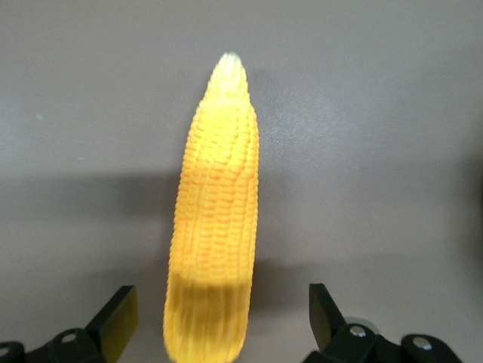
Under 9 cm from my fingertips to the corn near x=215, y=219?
Yes.
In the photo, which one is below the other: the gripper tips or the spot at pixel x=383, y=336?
The spot at pixel x=383, y=336.
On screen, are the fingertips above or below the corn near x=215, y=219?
Below.
